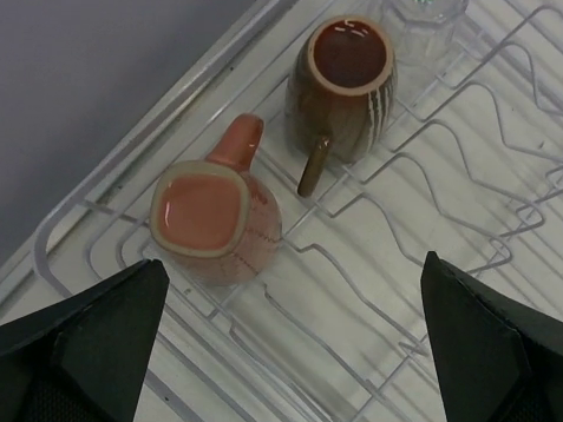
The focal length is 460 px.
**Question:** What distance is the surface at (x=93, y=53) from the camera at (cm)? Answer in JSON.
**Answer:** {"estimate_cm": 27.6}

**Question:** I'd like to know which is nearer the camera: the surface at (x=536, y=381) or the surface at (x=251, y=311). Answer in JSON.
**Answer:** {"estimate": "surface at (x=536, y=381)"}

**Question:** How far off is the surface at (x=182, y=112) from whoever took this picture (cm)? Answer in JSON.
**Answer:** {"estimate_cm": 34.2}

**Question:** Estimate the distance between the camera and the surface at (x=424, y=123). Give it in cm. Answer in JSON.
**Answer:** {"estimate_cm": 32.6}

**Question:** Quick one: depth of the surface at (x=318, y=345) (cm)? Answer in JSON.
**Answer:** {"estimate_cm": 31.0}

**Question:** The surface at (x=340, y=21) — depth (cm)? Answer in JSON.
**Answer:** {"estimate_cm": 21.9}

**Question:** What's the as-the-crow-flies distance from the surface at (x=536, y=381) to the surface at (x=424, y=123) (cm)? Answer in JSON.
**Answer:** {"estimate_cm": 28.1}

